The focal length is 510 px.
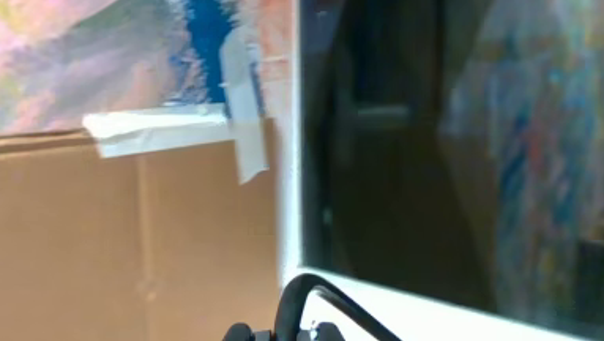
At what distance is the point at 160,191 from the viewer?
23.18 inches

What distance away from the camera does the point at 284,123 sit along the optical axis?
2.415 feet

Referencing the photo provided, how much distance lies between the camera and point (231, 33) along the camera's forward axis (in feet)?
2.164

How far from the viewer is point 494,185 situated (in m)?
0.597

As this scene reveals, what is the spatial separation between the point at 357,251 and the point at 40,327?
40.6cm

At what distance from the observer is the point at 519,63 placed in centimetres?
56.8

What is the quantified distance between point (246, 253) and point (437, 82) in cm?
33.2

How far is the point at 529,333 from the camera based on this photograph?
0.565 m

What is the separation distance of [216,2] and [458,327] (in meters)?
0.495

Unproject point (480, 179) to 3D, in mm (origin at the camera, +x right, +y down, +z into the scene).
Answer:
(208, 10, 606)

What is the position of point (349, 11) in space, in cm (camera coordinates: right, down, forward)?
(6.3, -21.4, 69.5)

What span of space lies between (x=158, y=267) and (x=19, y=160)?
200 mm

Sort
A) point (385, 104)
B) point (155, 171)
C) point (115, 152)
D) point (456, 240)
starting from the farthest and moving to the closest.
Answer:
point (385, 104) → point (456, 240) → point (155, 171) → point (115, 152)

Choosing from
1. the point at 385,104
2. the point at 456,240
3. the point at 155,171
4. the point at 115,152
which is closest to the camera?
the point at 115,152

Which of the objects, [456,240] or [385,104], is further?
[385,104]

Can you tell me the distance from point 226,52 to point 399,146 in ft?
0.832

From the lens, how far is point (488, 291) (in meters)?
0.612

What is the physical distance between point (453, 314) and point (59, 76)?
1.701 feet

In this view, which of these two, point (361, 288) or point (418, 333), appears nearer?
point (418, 333)

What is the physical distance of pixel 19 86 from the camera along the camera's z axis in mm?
491

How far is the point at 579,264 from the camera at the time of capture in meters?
0.549

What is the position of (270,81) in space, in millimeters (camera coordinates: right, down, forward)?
(-44, -124, 712)

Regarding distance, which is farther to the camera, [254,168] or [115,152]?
[254,168]
